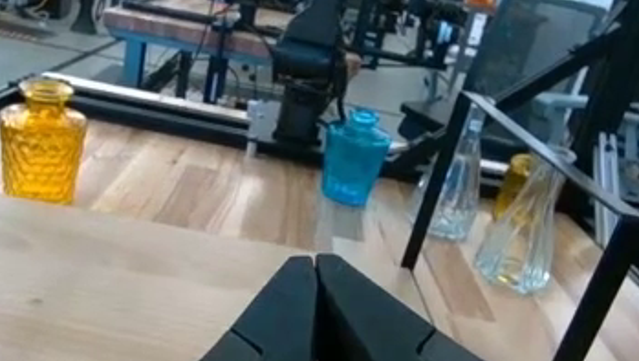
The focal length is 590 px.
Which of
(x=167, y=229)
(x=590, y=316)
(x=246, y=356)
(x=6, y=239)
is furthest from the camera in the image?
(x=167, y=229)

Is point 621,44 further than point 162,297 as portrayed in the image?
Yes

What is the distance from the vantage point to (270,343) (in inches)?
2.75

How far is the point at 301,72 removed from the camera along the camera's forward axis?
0.727 metres

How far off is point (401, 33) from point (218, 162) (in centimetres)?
190.3

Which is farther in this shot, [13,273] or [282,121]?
[282,121]

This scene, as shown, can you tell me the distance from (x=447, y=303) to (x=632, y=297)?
0.214 m

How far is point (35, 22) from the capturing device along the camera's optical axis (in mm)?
4120

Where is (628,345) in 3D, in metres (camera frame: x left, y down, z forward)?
(-0.250, 0.134, 0.504)

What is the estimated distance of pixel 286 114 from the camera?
29.82 inches

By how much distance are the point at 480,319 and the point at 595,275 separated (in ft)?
0.919

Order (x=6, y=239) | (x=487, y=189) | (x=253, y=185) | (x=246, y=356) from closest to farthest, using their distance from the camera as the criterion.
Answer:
(x=246, y=356), (x=6, y=239), (x=253, y=185), (x=487, y=189)

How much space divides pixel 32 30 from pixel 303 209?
4.139 m

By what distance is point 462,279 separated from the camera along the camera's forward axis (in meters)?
0.550

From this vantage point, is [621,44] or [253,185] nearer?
[253,185]

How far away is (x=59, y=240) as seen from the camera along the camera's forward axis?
0.367 meters

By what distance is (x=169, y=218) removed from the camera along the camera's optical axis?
53.6 centimetres

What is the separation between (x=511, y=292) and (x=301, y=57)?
13.98 inches

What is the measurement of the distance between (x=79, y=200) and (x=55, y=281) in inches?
8.49

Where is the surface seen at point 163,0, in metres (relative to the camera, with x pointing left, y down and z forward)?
(0.583, -0.670, 2.166)

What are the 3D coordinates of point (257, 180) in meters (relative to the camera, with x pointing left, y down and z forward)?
(0.072, 0.000, 0.673)

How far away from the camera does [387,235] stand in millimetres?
607

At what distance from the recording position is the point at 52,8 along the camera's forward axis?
415.7cm
